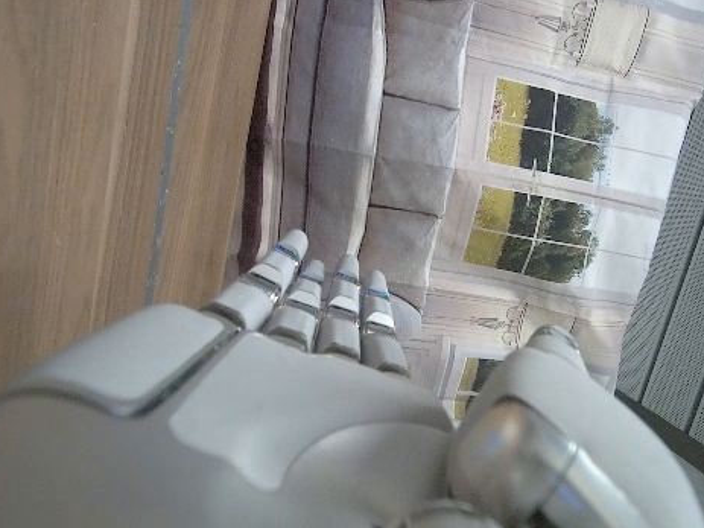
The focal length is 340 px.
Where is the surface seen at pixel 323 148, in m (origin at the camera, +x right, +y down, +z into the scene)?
(-0.047, -0.193, 0.637)

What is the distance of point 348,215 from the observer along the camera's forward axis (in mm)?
671

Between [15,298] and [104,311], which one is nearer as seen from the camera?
[15,298]

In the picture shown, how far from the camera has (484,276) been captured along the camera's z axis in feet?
2.234

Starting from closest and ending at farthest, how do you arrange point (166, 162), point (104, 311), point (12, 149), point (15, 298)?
point (12, 149), point (15, 298), point (104, 311), point (166, 162)

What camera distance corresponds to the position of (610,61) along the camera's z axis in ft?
1.983

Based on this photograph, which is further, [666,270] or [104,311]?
[666,270]

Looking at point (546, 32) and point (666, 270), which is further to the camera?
point (666, 270)

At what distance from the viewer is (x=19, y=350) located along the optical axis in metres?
0.287

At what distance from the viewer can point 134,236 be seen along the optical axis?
1.291 feet

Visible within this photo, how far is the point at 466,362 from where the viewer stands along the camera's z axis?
696 mm

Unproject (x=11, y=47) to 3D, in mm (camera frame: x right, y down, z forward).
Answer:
(-194, -115, 234)

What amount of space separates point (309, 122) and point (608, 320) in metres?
0.729

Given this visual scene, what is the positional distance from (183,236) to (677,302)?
1.616 m

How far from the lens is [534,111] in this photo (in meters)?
0.613

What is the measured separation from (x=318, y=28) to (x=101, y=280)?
0.506 meters

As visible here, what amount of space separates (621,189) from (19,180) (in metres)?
0.836

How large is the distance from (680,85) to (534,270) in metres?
0.447

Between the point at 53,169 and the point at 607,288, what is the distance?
856 millimetres

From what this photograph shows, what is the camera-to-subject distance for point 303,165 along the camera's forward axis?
25.71 inches

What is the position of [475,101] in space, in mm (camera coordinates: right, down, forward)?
(233, -280, 615)

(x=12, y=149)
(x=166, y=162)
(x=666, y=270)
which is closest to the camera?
(x=12, y=149)

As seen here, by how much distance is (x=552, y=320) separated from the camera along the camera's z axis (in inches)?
26.69
